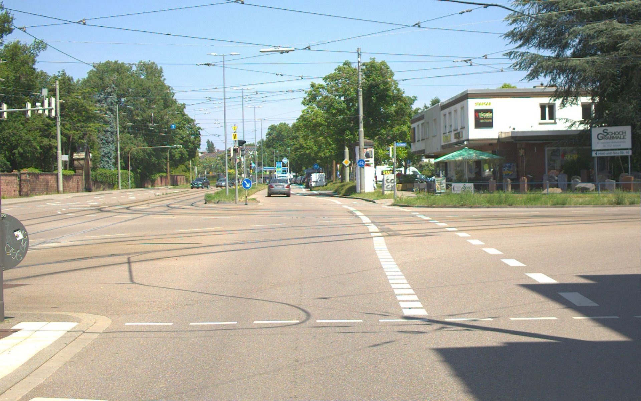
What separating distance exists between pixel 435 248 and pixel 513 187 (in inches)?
1637

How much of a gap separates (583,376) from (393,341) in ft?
7.54

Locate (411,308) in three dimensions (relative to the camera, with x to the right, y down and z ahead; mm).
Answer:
(1071, 1275, 13145)

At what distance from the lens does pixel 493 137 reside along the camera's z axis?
76611 millimetres

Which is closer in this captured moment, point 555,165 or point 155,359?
point 155,359

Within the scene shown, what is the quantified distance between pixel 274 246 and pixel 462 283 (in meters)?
9.06

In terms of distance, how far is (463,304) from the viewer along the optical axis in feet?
43.9

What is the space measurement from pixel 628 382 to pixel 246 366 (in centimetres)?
300

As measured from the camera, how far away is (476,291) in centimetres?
1485

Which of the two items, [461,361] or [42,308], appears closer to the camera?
[461,361]

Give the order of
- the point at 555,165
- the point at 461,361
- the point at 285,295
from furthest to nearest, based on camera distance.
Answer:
the point at 555,165, the point at 285,295, the point at 461,361

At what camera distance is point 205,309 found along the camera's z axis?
43.7 ft

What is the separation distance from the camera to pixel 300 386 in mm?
8390

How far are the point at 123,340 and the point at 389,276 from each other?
7.06m

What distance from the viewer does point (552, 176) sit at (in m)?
73.7

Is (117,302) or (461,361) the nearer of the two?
(461,361)

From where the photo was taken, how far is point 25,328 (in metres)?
11.4

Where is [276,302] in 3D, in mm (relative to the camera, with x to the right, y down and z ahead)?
(-509, 1279, 13856)

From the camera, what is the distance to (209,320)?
12.2m

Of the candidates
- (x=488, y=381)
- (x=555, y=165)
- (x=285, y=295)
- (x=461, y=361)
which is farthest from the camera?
(x=555, y=165)

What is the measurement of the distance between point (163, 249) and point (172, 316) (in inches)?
456

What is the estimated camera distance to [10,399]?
313 inches

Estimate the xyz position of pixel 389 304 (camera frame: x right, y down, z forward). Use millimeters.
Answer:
(842, 1271, 13589)
